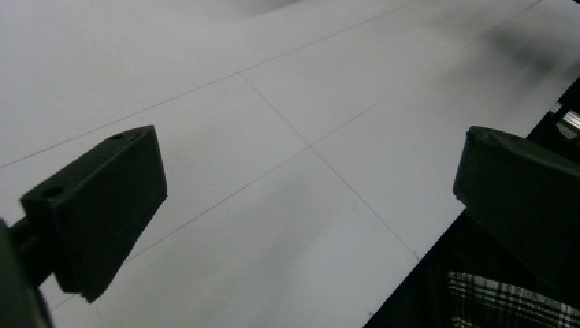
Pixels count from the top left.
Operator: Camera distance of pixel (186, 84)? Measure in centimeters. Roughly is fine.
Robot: About 24 cm
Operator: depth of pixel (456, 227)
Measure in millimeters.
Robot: About 214 mm
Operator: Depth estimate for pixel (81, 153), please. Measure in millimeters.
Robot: About 189 mm
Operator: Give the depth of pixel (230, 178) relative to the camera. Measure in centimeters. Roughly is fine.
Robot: About 20 cm
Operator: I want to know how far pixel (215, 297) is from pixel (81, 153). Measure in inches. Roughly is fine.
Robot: About 5 in
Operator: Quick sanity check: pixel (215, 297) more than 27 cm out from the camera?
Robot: No
